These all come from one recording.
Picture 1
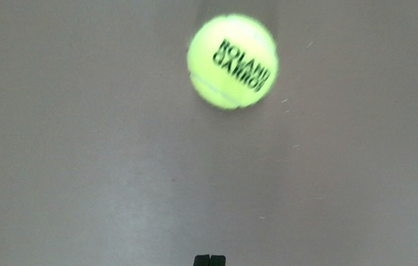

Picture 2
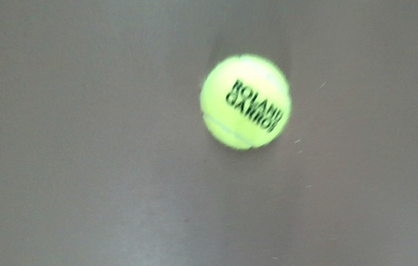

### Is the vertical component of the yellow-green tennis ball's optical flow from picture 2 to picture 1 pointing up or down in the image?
Up

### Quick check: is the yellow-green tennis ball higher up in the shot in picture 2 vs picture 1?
No

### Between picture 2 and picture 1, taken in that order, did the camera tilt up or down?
Down

